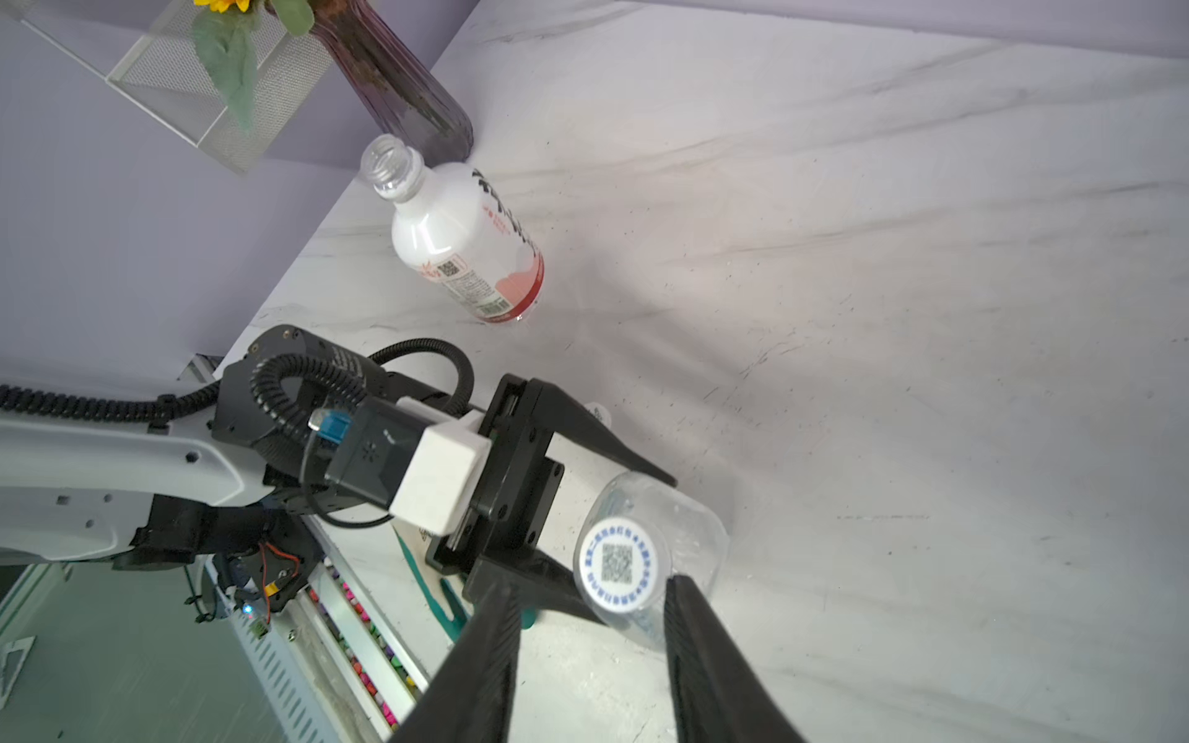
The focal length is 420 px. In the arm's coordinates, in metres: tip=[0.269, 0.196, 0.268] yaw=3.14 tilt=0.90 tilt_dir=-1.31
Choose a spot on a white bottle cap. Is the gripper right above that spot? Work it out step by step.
White bottle cap: pixel (621, 576)
Where the gripper would land: (642, 584)
Error right in the image ≈ -0.007 m
Error up in the image ≈ 0.002 m
Image right, in the arm's axes = (cos(yaw), sin(yaw)) = (cos(3.14), sin(3.14)) = (-1.000, 0.002)
Image up, in the arm's axes = (-sin(yaw), cos(yaw)) = (-0.002, -1.000)
Move = error right × image right + error up × image up = -0.007 × (-1.000, 0.002) + 0.002 × (-0.002, -1.000) = (0.007, -0.002) m
Target = tip + move = (0.269, 0.196) + (0.007, -0.002) = (0.276, 0.194) m
Distance to move = √(0.007² + (-0.002)²) = 0.007 m
Lined up (within 0.02 m)? 0.007 < 0.02, so yes
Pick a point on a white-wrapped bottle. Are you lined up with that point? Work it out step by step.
White-wrapped bottle: pixel (460, 241)
Where the gripper would land: (642, 584)
Error right in the image ≈ -0.106 m
Error up in the image ≈ 0.171 m
Image right, in the arm's axes = (cos(yaw), sin(yaw)) = (cos(3.14), sin(3.14)) = (-1.000, 0.002)
Image up, in the arm's axes = (-sin(yaw), cos(yaw)) = (-0.002, -1.000)
Move = error right × image right + error up × image up = -0.106 × (-1.000, 0.002) + 0.171 × (-0.002, -1.000) = (0.106, -0.171) m
Target = tip + move = (0.269, 0.196) + (0.106, -0.171) = (0.375, 0.025) m
Distance to move = √(0.106² + (-0.171)²) = 0.201 m
Lined up (within 0.02 m)? 0.201 ≥ 0.02, so no
